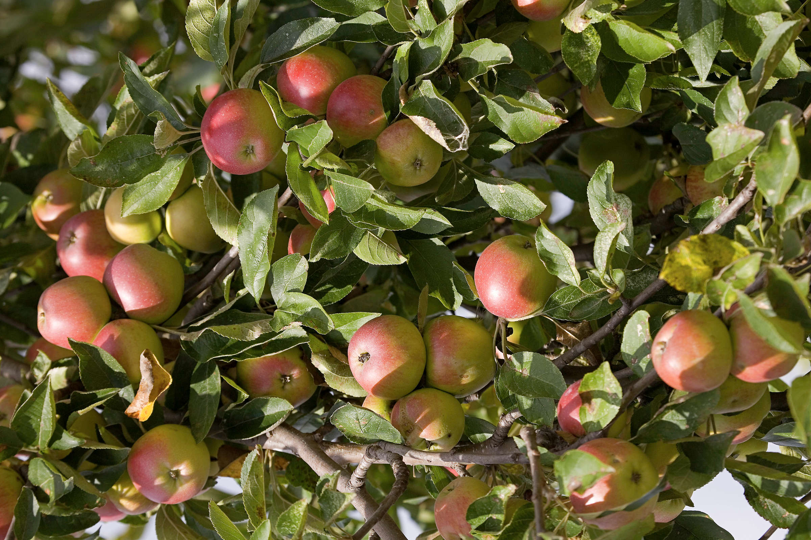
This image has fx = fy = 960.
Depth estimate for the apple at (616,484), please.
That's 74.9 cm.
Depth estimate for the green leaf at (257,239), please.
That's 87.6 cm.
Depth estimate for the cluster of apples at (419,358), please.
That's 89.5 cm.
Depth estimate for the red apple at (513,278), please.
That's 87.0 cm.
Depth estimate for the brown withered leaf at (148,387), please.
That's 90.6 cm.
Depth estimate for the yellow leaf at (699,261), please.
That's 72.8 cm.
